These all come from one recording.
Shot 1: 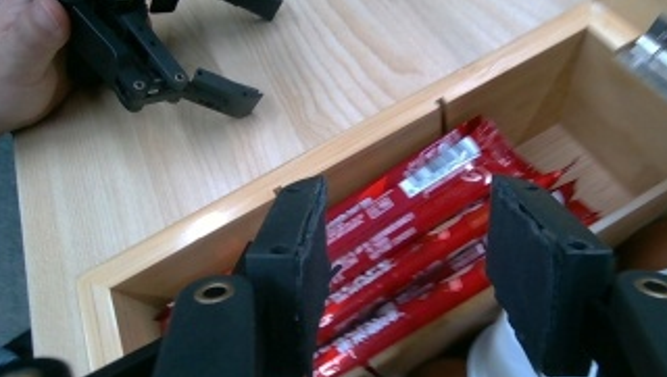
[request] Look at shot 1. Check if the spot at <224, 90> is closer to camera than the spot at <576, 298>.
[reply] No
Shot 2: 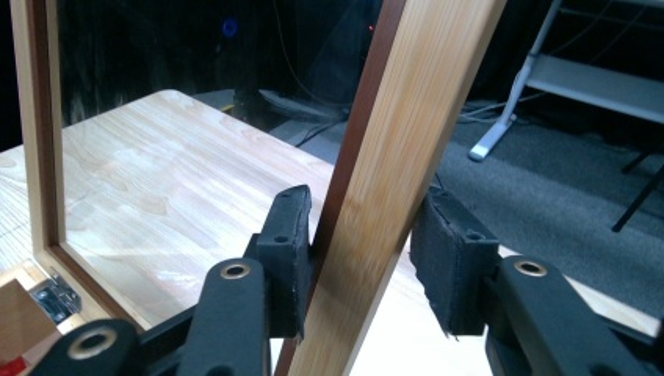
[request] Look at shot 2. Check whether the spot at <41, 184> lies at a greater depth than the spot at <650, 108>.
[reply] No
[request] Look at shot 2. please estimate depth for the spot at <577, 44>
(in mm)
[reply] Estimated at 1503 millimetres.
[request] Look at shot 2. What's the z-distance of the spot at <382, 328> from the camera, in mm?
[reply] Depth: 284 millimetres.
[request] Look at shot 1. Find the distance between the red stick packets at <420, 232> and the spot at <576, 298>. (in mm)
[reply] My estimate is 100 millimetres.
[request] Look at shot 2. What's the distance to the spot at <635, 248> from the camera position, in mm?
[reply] Around 1221 millimetres.
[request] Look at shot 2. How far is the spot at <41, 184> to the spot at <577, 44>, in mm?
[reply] approx 1923 millimetres
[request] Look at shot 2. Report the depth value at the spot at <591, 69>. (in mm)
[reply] Depth: 1496 millimetres.
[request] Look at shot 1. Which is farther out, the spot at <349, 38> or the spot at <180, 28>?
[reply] The spot at <180, 28> is the more distant one.
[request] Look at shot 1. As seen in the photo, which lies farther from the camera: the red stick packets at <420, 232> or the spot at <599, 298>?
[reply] The red stick packets at <420, 232>, it's more distant.
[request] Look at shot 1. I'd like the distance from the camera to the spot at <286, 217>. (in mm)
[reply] 84 millimetres from the camera.
